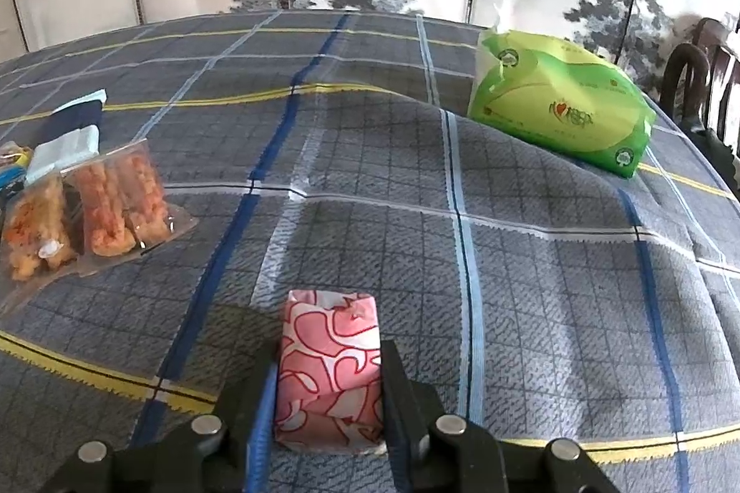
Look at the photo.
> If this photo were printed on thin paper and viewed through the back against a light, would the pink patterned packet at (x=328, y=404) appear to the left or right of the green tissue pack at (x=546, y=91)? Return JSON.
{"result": "right"}
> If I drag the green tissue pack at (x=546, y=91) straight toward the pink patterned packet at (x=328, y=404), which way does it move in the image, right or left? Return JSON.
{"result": "left"}
